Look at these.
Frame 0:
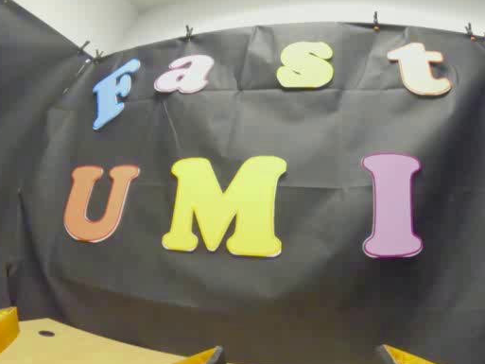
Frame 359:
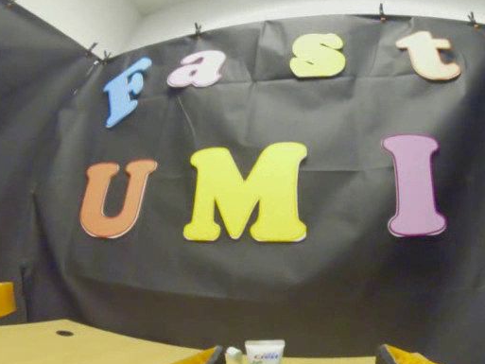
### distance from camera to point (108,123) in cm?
123 cm

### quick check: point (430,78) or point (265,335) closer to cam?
point (265,335)

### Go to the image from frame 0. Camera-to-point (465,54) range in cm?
85 cm

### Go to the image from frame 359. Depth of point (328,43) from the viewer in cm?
101 cm

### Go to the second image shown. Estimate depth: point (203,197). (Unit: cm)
86 cm

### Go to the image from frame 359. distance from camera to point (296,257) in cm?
70 cm

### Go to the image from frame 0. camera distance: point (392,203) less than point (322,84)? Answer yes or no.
yes

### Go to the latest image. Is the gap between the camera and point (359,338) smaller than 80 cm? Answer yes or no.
yes

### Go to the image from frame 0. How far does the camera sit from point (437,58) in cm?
88 cm

